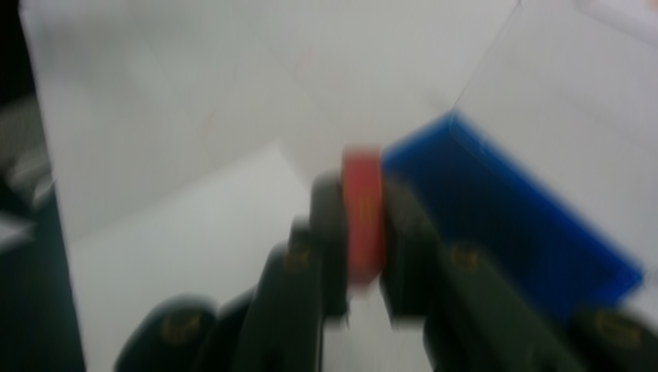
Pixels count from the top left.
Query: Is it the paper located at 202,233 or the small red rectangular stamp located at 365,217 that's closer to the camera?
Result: small red rectangular stamp
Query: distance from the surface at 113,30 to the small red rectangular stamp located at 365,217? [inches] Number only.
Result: 14.6
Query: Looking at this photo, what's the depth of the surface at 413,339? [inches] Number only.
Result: 6.7
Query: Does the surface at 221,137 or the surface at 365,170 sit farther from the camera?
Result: surface at 221,137
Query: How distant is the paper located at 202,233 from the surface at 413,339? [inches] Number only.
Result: 5.4
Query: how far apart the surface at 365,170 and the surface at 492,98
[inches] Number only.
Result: 7.9
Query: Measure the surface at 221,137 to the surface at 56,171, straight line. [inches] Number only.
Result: 4.8
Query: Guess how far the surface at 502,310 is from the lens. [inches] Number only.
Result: 2.2
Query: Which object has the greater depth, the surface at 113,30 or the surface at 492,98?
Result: surface at 113,30
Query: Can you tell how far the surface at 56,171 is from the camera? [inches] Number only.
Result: 9.7
